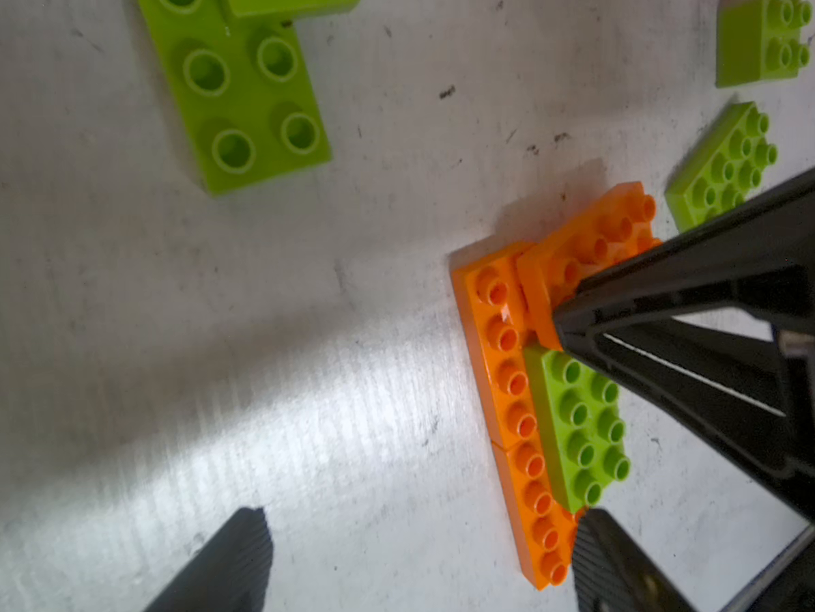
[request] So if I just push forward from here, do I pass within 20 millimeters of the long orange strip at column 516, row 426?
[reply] no
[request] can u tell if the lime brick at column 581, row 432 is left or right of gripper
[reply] From what I can see, right.
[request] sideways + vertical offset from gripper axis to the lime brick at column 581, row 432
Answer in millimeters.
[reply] To line the gripper up with the lime brick at column 581, row 432 in its own frame, it should move 58 millimeters right and 35 millimeters down.
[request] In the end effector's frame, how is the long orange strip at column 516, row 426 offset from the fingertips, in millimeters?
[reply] Shift 33 millimeters right, 28 millimeters down and 56 millimeters forward.
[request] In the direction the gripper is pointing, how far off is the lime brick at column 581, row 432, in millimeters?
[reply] Approx. 61 millimeters.
